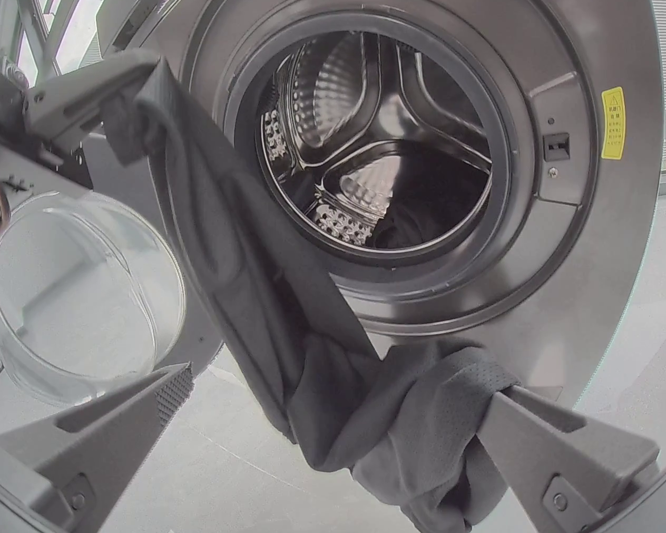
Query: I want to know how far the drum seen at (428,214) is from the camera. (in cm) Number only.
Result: 45.3
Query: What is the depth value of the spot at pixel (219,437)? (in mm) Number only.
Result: 579
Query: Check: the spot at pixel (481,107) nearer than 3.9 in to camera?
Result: No.
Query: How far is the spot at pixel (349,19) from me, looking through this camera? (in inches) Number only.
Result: 6.4
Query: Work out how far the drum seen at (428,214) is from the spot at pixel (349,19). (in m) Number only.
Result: 0.343
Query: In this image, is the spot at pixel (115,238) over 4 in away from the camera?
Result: Yes.
